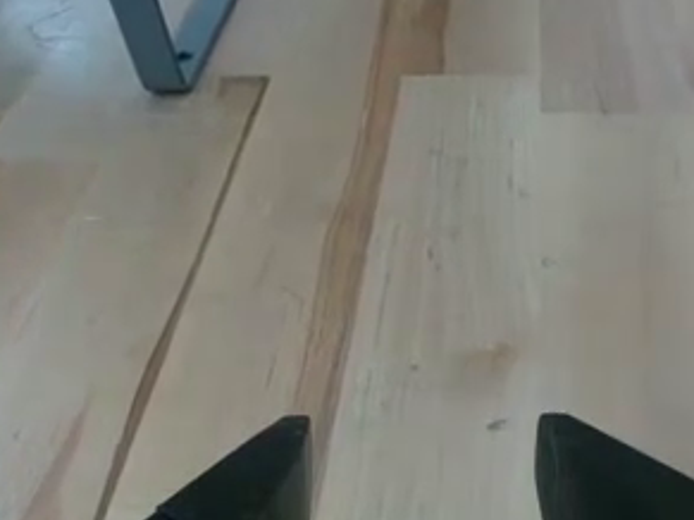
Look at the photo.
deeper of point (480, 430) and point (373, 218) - point (373, 218)
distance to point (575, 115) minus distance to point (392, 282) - 38 millimetres
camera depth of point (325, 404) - 170 millimetres
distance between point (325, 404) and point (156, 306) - 54 millimetres
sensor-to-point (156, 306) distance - 196 millimetres
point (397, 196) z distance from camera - 215 millimetres
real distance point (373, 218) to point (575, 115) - 71 millimetres
